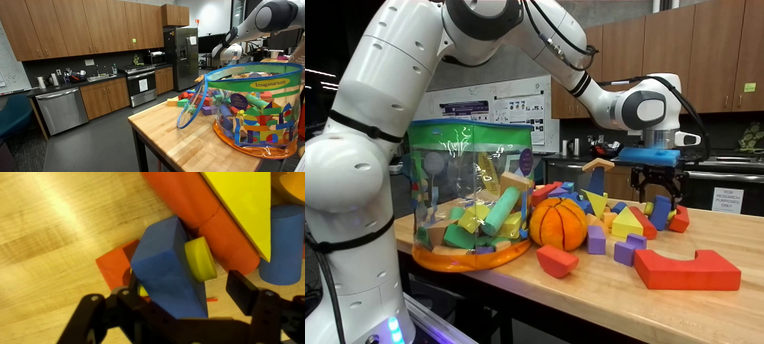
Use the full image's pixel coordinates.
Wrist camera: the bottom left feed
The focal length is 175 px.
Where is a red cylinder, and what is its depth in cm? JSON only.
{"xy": [228, 246], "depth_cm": 16.9}
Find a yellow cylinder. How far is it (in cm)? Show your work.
Pixel: (201, 259)
Opposite edges: (193, 239), (207, 280)
Apparent size = sqrt((207 - 193)^2 + (280 - 239)^2) = 43 px
True size: about 3.8 cm
Depth = focal length * true size / apparent size = 175 * 3.8 / 43 = 15.5 cm
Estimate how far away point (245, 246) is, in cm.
16.9
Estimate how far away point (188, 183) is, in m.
0.148
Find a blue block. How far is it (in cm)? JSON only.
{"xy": [166, 275], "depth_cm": 13.4}
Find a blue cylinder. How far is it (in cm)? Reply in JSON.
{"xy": [282, 246], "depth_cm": 16.8}
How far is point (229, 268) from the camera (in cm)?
18.3
